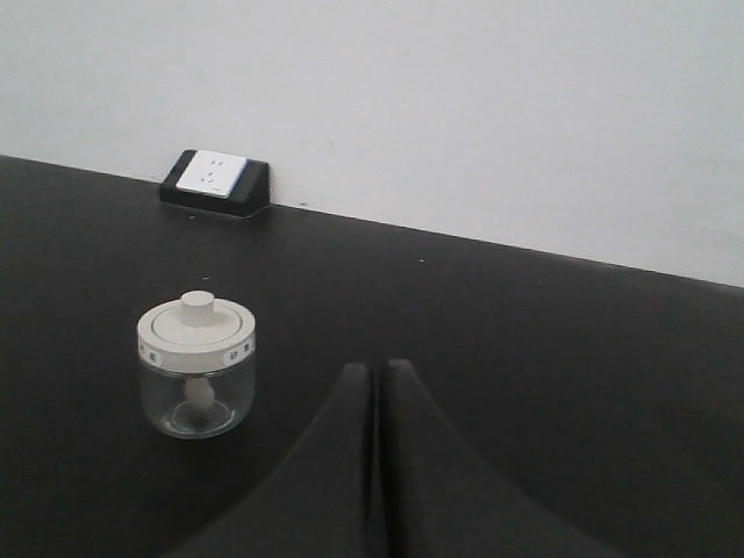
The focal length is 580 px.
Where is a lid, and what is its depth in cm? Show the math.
Location: (194, 334)
Edges: (137, 331), (254, 331)
Size in the image = 254 - 137 = 117 px
Actual size ≈ 7.9 cm
Distance from the camera = focal length × actual size / size in the image = 580 × 7.9 / 117 = 39.2 cm
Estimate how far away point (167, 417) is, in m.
0.411
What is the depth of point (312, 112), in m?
0.884
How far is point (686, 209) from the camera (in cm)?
79.9
